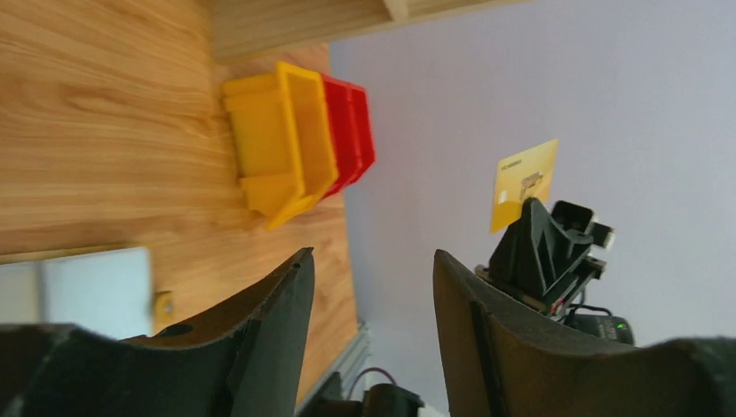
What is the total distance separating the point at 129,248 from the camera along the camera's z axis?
0.885 feet

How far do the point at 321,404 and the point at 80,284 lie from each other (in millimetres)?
415

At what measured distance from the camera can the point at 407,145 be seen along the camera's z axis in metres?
0.815

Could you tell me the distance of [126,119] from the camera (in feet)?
0.999

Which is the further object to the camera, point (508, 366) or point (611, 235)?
point (611, 235)

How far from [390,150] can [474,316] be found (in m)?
0.753

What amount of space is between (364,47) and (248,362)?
0.842 metres

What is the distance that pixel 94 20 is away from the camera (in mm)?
286

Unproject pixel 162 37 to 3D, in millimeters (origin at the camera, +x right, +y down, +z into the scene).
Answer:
(-186, -154, 349)

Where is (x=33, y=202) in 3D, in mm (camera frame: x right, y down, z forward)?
(-203, -4, 235)

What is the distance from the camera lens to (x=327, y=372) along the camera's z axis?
0.630 meters

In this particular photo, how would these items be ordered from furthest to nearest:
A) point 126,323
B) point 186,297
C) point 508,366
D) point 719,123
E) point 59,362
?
point 719,123
point 186,297
point 126,323
point 508,366
point 59,362

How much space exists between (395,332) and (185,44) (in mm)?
683

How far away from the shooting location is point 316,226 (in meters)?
0.645

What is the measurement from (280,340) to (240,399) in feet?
0.090

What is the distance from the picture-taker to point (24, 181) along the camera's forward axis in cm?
23.2

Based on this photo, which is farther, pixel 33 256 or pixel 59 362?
pixel 33 256

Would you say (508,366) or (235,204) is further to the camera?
(235,204)

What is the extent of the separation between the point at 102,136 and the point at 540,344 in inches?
12.71

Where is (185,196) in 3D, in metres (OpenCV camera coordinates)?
(-0.170, -0.012, 0.360)

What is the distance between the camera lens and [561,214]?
407 mm

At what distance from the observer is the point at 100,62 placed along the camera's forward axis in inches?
11.33

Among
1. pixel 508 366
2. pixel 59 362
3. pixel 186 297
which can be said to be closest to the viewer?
pixel 59 362
